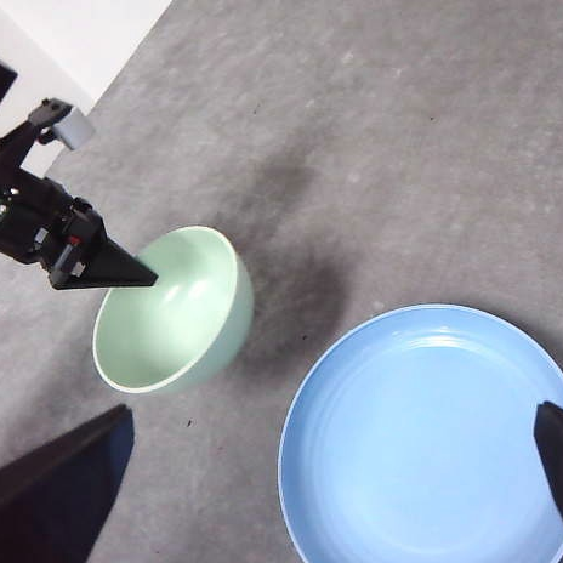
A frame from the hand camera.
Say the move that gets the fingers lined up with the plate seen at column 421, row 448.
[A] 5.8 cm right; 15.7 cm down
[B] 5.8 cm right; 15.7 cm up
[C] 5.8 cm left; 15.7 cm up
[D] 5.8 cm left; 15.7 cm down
A
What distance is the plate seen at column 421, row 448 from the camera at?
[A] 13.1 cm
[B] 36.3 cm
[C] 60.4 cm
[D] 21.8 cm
B
